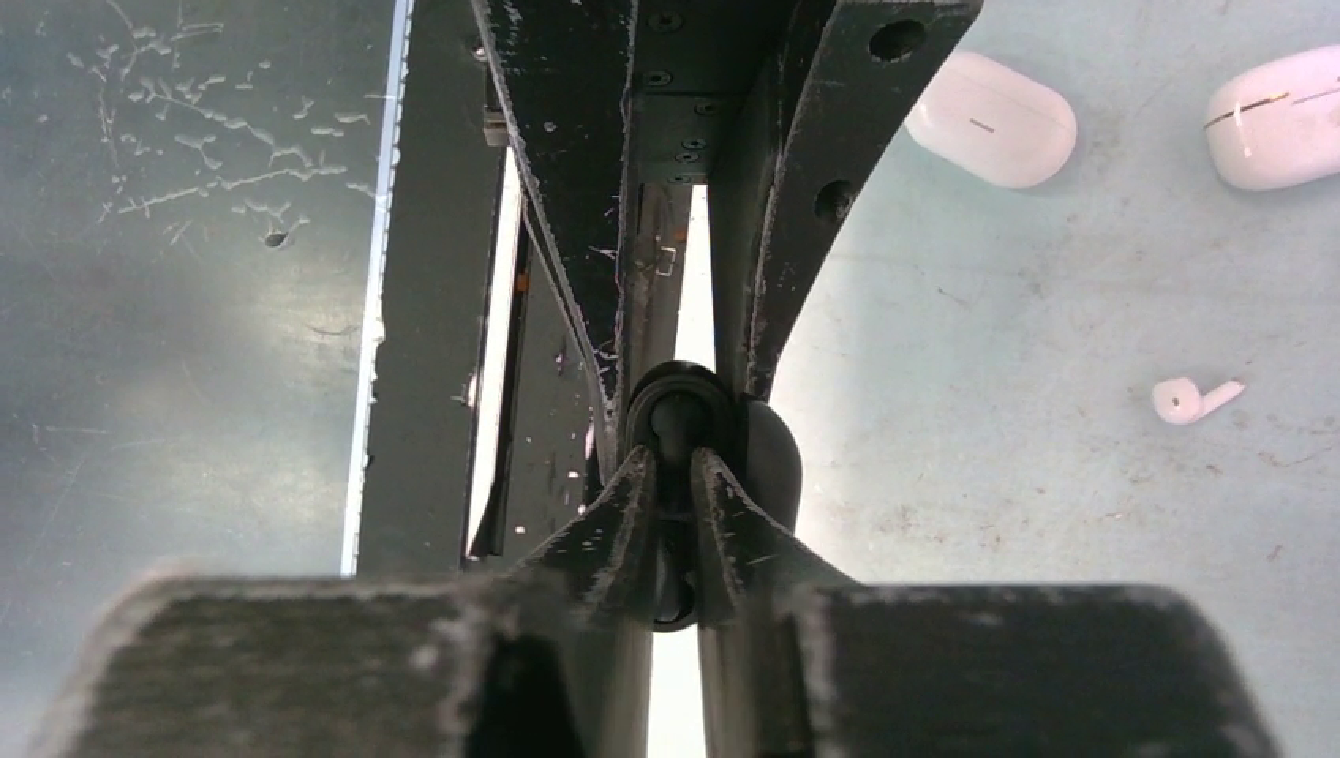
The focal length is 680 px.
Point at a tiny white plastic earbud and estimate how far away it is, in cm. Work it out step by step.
Pixel: (1179, 403)
Edges: (1152, 401), (1227, 401)
Apparent span = 1227 - 1152 = 75 px
Physical span ≈ 2.8 cm
Depth = focal length × physical span / apparent span = 680 × 2.8 / 75 = 25.4 cm
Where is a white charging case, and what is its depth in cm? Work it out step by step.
Pixel: (1272, 114)
Edges: (1265, 65), (1298, 184)
Apparent span = √((1298 - 1265)² + (184 - 65)²) = 123 px
Physical span ≈ 4.4 cm
Depth = focal length × physical span / apparent span = 680 × 4.4 / 123 = 24.3 cm
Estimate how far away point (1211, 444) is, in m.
0.262
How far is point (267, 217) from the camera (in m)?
0.359
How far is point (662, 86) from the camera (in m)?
0.128
